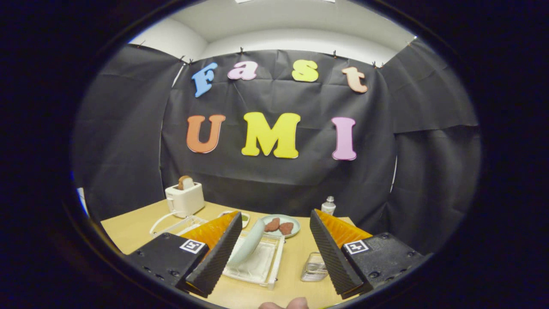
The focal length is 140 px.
Point [199, 120] and the small white bottle at [328, 205]: which is further from the camera? point [199, 120]
Depth reading at point [251, 222], in millimetres? Leave out the unit. 603
What's the depth to the white toaster at [185, 198], in millimetres? Leave out the unit. 522
How far does point [198, 210] lie from the point of view of this shot, in millimetres? Leave out the unit. 635
Guess how far point [246, 127] is from the lens. Report lengths in millimetres. Leave out the unit. 833
Is point [279, 78] less than 640 millimetres out from the lens? Yes or no? No.
The small white bottle at [328, 205] from the white toaster at [185, 198], distance, in millimetres? Leave out the unit. 652
Guess how far point [359, 111] is from the lens. Report lengths in millimetres. Leave out the unit. 757
